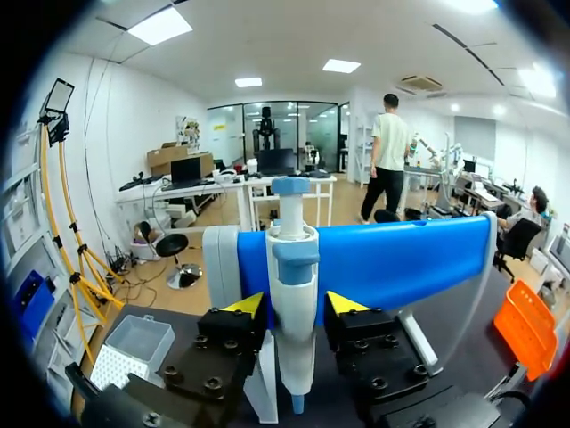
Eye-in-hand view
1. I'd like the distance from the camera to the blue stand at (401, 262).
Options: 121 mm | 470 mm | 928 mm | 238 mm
121 mm
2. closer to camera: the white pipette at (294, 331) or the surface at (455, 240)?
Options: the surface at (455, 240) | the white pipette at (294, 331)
the white pipette at (294, 331)
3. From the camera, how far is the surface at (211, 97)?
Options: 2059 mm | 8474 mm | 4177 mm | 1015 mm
4177 mm
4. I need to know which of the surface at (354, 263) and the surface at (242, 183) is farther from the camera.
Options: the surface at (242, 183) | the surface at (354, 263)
the surface at (242, 183)
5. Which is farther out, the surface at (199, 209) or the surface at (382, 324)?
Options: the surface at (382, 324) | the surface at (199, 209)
the surface at (199, 209)
